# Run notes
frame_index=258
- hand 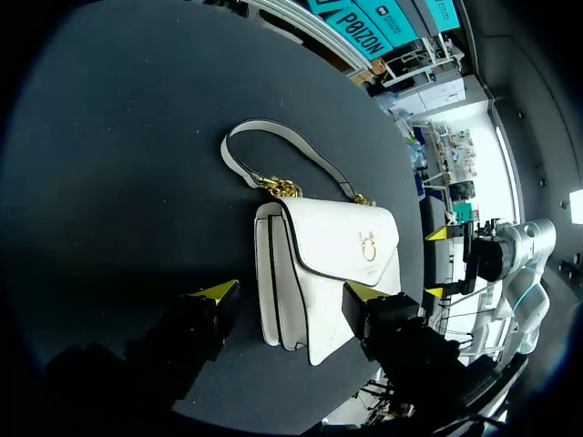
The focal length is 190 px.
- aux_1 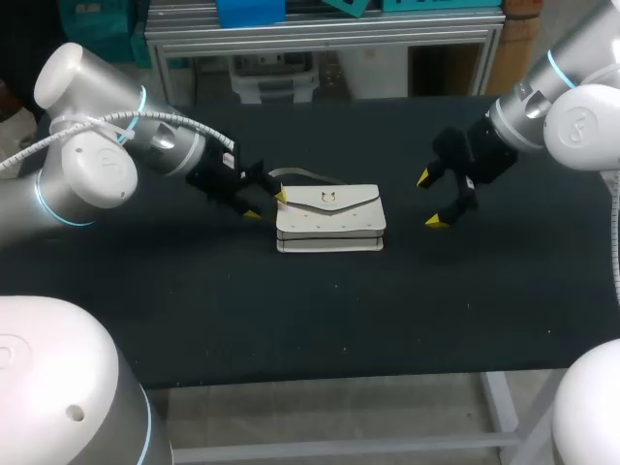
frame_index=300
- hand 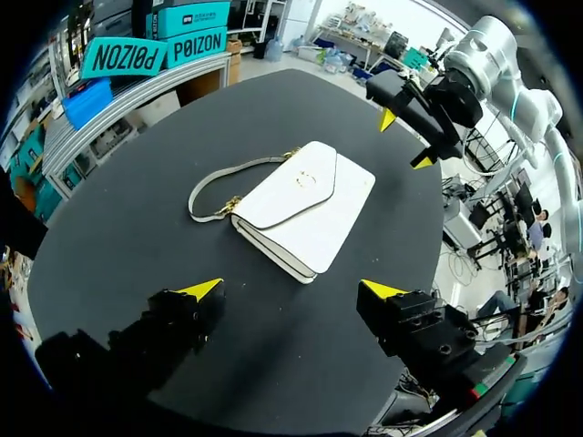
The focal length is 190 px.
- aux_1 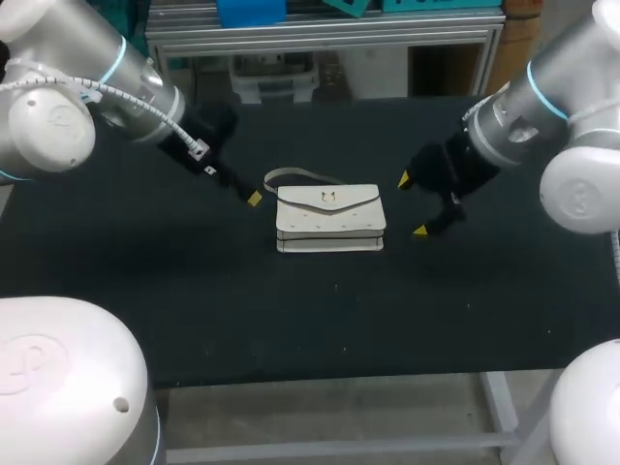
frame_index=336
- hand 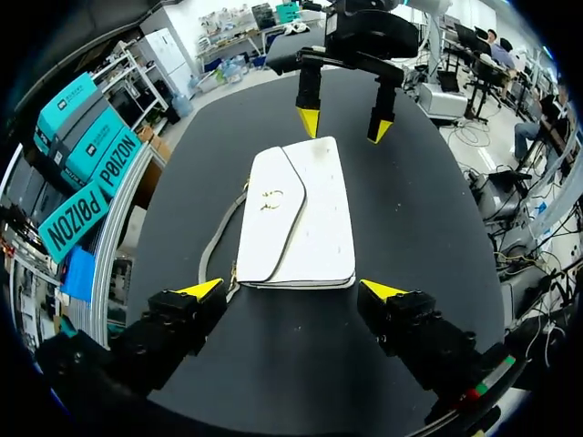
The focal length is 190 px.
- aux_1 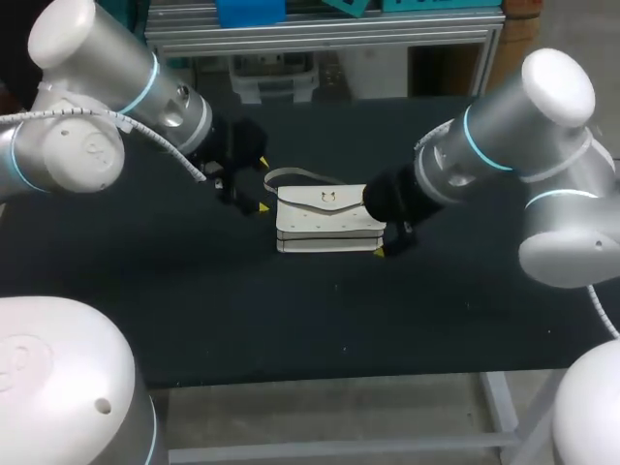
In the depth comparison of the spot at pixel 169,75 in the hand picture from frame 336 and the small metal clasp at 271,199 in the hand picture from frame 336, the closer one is the small metal clasp at 271,199 in the hand picture from frame 336.
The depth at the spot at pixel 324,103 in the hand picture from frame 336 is four hundred seven millimetres.
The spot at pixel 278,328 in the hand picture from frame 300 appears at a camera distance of two hundred seventeen millimetres.
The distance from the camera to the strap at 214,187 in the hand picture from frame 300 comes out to two hundred ninety-one millimetres.
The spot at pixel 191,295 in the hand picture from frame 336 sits seventy-three millimetres from the camera.
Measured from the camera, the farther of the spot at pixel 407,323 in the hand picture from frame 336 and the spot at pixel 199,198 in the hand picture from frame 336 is the spot at pixel 199,198 in the hand picture from frame 336.
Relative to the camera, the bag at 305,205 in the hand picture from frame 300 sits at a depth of two hundred forty-six millimetres.
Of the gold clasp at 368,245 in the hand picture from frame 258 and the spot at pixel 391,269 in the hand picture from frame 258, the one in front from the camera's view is the gold clasp at 368,245 in the hand picture from frame 258.
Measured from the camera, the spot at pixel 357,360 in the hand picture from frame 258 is two hundred forty-nine millimetres away.
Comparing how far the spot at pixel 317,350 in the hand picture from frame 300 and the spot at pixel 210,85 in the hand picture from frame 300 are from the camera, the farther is the spot at pixel 210,85 in the hand picture from frame 300.
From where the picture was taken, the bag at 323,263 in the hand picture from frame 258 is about one hundred forty millimetres away.
